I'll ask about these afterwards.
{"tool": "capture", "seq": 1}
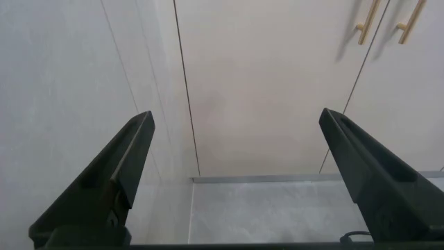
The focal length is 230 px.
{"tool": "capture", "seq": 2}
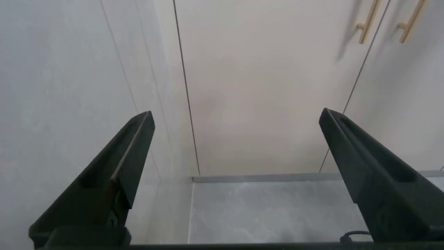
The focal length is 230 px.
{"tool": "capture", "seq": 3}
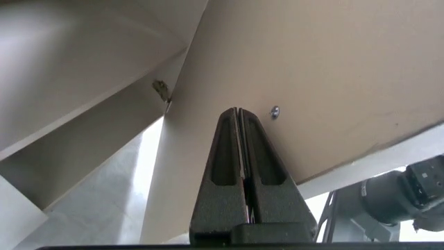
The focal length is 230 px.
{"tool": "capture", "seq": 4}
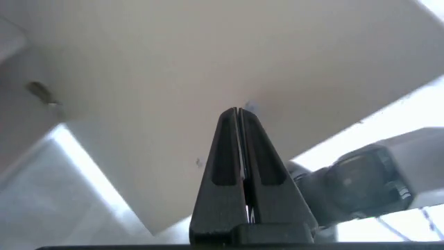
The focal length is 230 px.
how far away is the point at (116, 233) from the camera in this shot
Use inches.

26.4

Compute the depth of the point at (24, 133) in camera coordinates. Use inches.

21.6

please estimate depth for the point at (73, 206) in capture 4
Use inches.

25.1

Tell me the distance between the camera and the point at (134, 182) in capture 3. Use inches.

28.3

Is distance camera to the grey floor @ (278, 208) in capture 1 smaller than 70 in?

yes

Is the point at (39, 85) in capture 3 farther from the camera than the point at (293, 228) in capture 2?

no

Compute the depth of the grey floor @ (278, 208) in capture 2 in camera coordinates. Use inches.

30.9

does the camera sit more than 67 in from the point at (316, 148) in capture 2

no

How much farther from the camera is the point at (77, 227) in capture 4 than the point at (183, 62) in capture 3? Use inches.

3.5

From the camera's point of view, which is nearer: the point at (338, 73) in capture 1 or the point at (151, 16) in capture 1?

point at (151, 16) in capture 1

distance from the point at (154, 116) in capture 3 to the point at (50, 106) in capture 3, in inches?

15.1

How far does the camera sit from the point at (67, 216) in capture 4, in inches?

24.5

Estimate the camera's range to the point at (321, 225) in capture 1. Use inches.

29.3

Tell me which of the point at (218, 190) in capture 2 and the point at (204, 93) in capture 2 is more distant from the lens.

point at (218, 190) in capture 2

